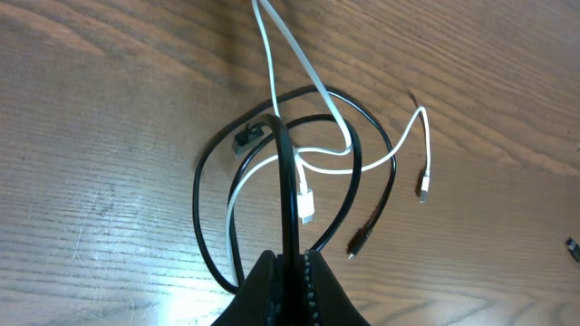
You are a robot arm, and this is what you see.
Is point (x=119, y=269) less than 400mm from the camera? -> Yes.
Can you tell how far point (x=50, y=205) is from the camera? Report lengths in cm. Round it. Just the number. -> 20
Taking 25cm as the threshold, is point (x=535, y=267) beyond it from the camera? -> Yes.
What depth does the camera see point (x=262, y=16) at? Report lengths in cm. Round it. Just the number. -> 23
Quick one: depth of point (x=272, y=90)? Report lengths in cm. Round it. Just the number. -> 24
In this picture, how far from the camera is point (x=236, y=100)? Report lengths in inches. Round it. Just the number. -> 9
